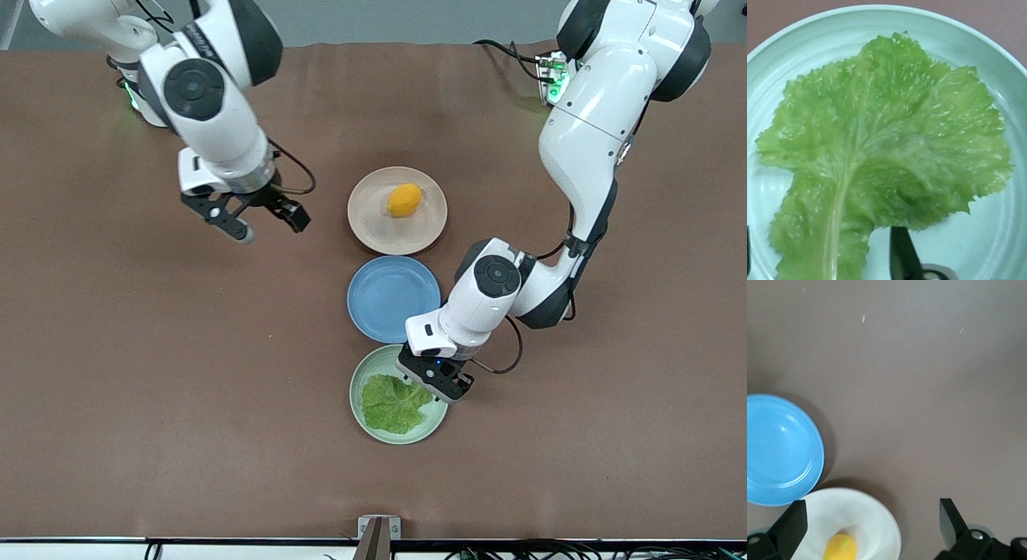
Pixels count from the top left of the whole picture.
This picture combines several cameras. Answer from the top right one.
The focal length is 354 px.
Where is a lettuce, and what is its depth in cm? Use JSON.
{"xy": [883, 146], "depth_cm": 18.2}
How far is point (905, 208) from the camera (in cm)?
18.8
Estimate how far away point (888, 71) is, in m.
0.203
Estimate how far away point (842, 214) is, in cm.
17.8
